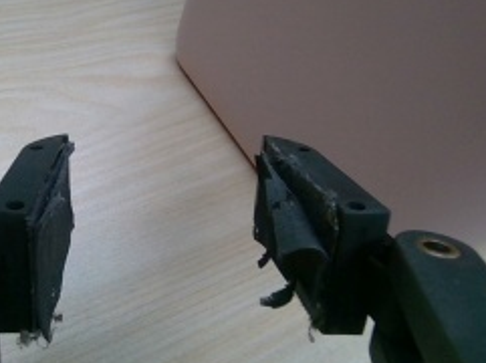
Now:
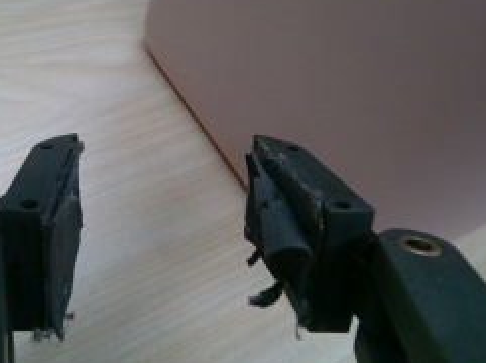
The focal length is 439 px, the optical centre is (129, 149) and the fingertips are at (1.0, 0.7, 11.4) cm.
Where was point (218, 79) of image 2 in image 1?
[249, 92]
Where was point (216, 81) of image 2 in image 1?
[247, 93]
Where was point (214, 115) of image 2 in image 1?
[245, 126]
